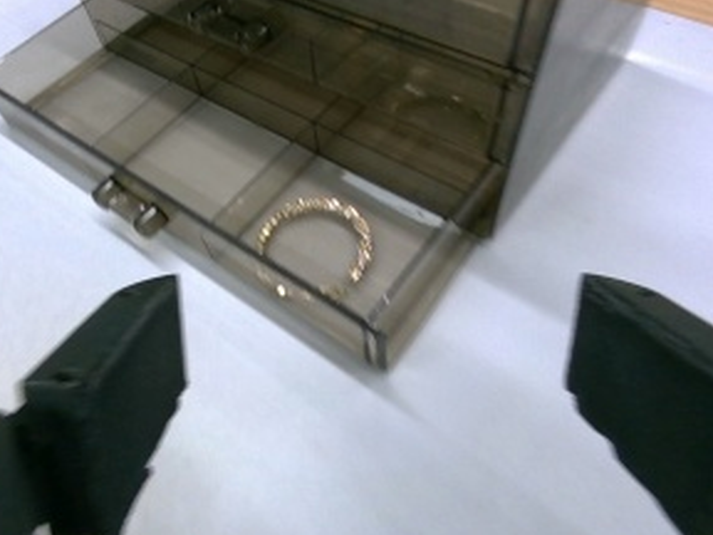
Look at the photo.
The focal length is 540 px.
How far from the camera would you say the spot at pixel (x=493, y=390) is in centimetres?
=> Close to 17.4 centimetres.
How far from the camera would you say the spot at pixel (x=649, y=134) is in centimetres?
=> Close to 23.5 centimetres.
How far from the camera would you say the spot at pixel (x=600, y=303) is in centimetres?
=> Close to 8.9 centimetres.
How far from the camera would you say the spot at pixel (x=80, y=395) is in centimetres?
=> Close to 6.1 centimetres.
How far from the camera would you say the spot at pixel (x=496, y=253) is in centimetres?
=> Close to 20.3 centimetres.
